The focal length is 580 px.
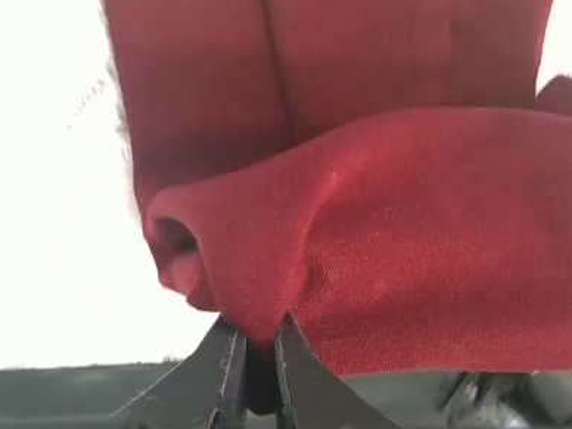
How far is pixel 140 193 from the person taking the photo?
25.9cm

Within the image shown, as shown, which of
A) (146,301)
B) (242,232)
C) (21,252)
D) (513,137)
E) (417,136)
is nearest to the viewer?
(242,232)

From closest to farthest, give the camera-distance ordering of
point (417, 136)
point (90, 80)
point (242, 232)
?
point (242, 232)
point (417, 136)
point (90, 80)

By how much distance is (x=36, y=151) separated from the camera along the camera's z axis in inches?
9.17

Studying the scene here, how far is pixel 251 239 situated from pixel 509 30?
0.730ft

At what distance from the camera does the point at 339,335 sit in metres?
0.148

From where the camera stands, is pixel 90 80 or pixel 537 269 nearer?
pixel 537 269

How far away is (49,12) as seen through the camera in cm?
20.8

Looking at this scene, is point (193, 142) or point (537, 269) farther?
point (193, 142)

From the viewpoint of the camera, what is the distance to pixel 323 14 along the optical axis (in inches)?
9.63

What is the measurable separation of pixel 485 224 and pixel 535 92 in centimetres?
17.0

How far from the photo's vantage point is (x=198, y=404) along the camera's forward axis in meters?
0.081

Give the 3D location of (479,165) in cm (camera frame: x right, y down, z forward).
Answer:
(6.5, -1.6, 19.9)

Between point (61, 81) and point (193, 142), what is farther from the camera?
point (193, 142)

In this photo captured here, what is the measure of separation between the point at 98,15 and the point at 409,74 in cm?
14.3

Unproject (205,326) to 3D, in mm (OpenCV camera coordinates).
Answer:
(-47, 65, 333)

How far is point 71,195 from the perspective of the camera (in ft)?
0.823

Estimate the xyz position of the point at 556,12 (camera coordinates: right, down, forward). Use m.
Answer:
(0.142, -0.106, 0.314)

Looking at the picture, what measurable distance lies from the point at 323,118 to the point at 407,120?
3.29 inches

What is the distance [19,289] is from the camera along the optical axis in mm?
265

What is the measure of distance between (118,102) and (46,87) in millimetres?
29

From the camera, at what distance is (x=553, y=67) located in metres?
0.338

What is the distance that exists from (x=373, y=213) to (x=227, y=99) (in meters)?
0.102
